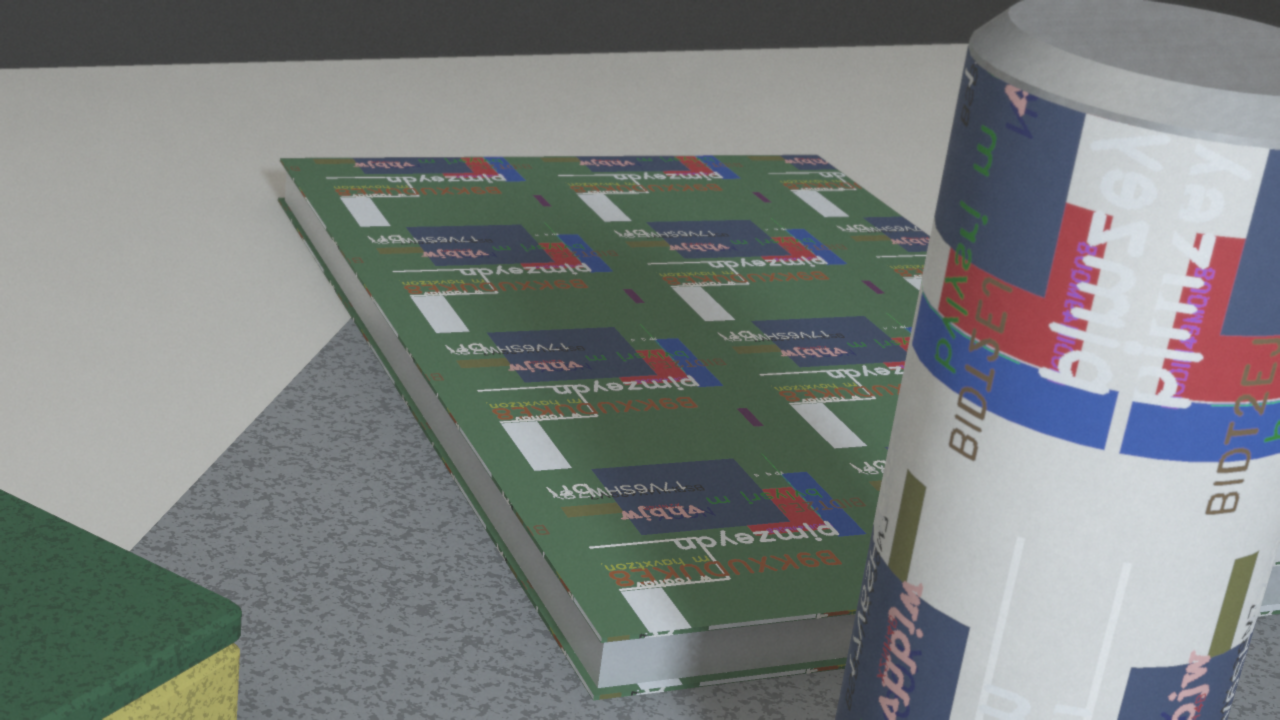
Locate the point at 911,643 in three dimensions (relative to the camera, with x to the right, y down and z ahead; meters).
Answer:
(0.036, 0.038, 0.254)

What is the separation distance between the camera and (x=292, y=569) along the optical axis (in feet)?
1.162

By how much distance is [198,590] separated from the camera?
0.955 ft

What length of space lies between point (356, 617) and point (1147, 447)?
0.162m

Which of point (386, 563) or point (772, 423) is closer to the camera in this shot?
point (386, 563)

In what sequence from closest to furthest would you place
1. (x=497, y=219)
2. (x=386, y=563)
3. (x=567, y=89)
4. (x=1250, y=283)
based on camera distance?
1. (x=1250, y=283)
2. (x=386, y=563)
3. (x=497, y=219)
4. (x=567, y=89)

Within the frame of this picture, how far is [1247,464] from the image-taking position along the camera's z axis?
0.234m

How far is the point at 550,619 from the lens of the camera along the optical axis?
348 mm

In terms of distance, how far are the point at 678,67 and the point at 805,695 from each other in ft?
1.358

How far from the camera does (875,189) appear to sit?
0.609m

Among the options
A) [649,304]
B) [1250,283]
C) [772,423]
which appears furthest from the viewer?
[649,304]

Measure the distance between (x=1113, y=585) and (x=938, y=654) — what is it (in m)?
0.026

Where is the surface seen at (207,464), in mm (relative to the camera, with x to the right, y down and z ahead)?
(-87, 21, 387)

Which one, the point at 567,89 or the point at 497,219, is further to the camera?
the point at 567,89

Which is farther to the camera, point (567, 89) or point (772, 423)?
point (567, 89)

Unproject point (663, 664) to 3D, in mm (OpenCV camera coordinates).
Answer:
(4, 53, 333)

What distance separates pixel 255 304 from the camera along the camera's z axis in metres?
0.464

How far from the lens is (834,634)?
1.131 feet

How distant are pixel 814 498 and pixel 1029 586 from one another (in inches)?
5.49

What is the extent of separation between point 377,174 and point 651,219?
76 mm

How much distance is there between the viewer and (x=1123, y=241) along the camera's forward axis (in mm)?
221

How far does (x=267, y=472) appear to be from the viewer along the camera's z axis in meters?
0.387

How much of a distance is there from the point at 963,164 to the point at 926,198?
0.374m
